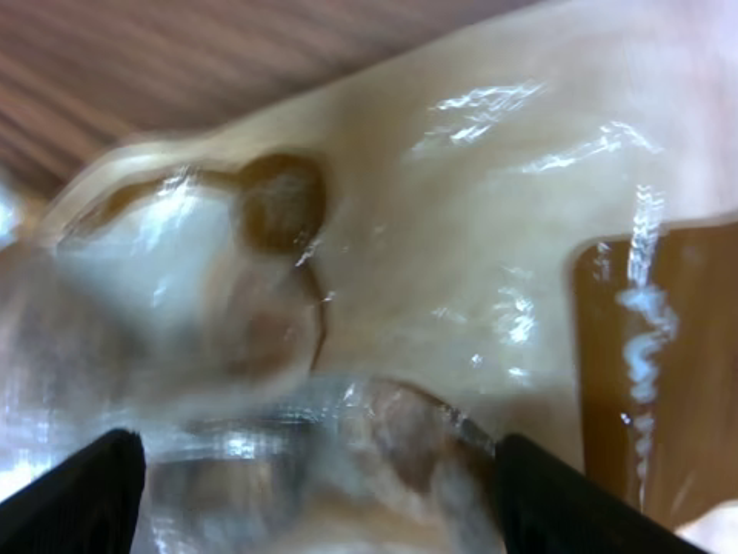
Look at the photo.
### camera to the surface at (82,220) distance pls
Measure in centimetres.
Approximately 11.3 cm.

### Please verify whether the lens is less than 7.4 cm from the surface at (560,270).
Nope.

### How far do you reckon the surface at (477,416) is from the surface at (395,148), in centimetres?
Approximately 6.0 cm.

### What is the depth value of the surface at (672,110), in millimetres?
Approximately 107 mm.

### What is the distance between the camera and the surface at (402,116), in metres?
Approximately 0.108 m.

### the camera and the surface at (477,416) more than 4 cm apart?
Yep.

